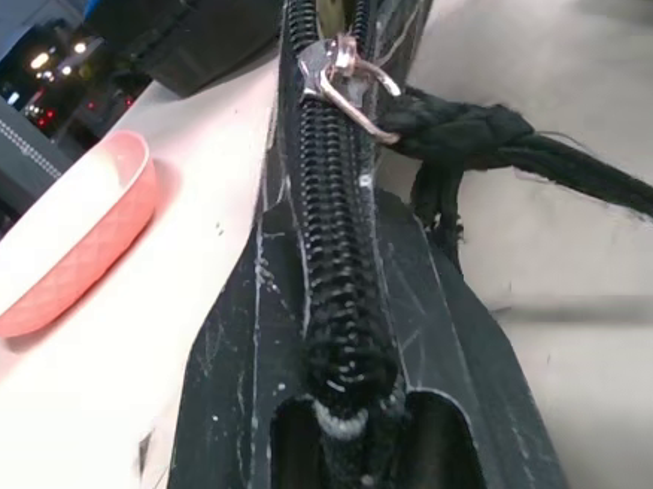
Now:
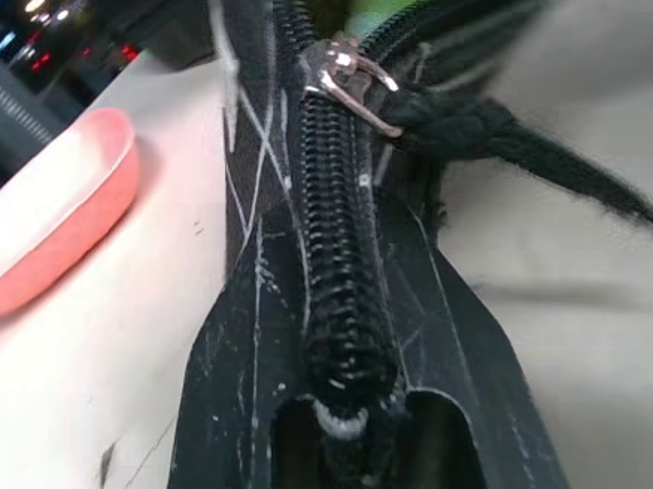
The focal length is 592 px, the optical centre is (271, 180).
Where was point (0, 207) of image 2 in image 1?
[22, 233]
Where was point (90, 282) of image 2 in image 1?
[116, 290]
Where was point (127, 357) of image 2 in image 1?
[160, 347]
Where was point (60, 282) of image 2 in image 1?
[85, 296]
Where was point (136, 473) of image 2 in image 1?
hidden
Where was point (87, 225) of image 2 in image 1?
[110, 237]
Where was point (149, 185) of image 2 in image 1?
[168, 198]
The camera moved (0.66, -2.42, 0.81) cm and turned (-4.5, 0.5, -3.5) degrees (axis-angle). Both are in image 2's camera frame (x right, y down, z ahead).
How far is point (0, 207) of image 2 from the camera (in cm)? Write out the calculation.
Same point in image 1: (22, 233)
Lens distortion: small
Corrected for the turn = (22, 233) rotated by (4.5, -0.5, 3.5) degrees = (15, 171)
Disparity in y = 171 − 207 = -36 px
Pixels from centre = 171 − 180 = -9 px
Depth = (focal length × move down − pixels from centre × move ahead) ÷ disparity = (592 × (-2.42) − (-9) × 0.81) ÷ (-36) = (-1432.64 − (-7.29)) ÷ (-36) = -1425.35 ÷ (-36) = 39.6 cm
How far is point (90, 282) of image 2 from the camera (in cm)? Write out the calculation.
Same point in image 1: (116, 290)
Lens distortion: small
Corrected for the turn = (116, 290) rotated by (4.5, -0.5, 3.5) degrees = (107, 233)
Disparity in y = 233 − 282 = -49 px
Pixels from centre = 233 − 180 = 53 px
Depth = (focal length × move down − pixels from centre × move ahead) ÷ disparity = (592 × (-2.42) − 53 × 0.81) ÷ (-49) = (-1432.64 − 42.93) ÷ (-49) = -1475.57 ÷ (-49) = 30.1 cm
